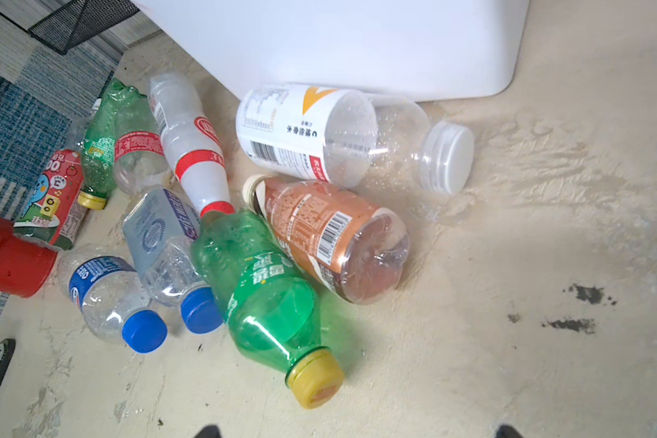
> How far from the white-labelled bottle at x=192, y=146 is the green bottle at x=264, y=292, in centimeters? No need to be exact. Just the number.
21
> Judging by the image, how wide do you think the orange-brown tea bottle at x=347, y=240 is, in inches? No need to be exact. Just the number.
2
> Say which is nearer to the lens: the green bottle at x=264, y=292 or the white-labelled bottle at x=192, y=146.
green bottle
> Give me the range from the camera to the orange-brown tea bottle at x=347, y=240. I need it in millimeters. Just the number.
200
